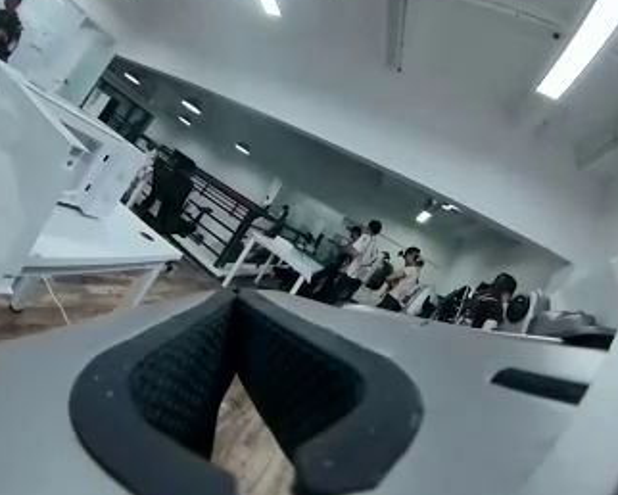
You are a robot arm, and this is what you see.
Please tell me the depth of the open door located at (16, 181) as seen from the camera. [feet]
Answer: 0.9
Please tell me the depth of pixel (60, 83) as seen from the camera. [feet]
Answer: 11.1
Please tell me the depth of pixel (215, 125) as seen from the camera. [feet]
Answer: 16.0
